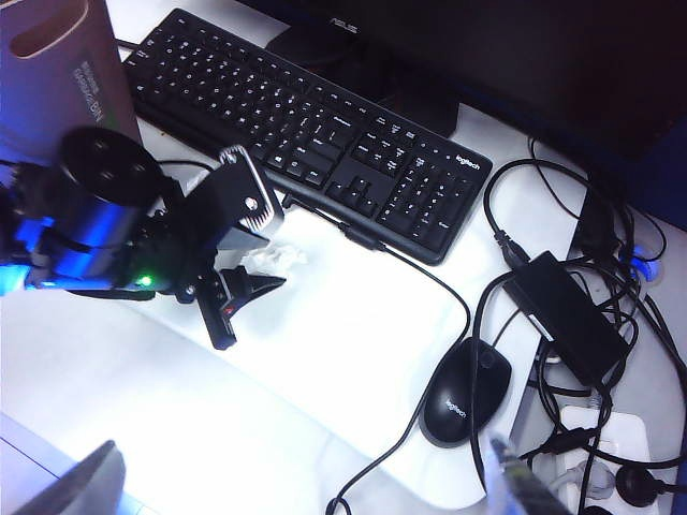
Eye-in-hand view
Looking through the camera, the black mouse at (463, 390) is about 17 inches away.
The distance from the black mouse at (463, 390) to the spot at (647, 217) is 17 inches.
The depth of the spot at (158, 30) is 24 inches.
The range from the camera to the spot at (133, 215) is 11 inches.
From where the picture was taken, the spot at (451, 485) is about 17 inches away.
In this image, the depth of the spot at (647, 217) is roughly 27 inches.
Of the spot at (566, 340) and the spot at (222, 284), the one nearer the lens is the spot at (222, 284).
The camera sees the spot at (465, 73) at a depth of 18 inches.
